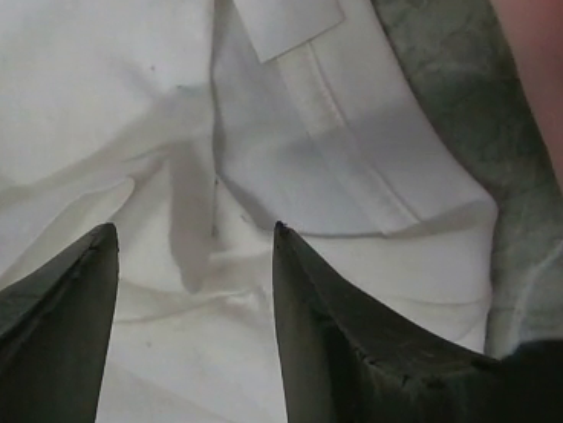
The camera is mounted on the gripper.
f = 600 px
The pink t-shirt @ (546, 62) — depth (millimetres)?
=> Approximately 134 millimetres.
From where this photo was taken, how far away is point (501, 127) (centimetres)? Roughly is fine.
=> About 17 centimetres.
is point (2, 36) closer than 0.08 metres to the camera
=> Nope
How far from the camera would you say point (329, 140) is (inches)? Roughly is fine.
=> Estimated at 7 inches.
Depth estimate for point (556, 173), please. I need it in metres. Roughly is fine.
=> It's about 0.17 metres away.
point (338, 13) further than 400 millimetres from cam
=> Nope
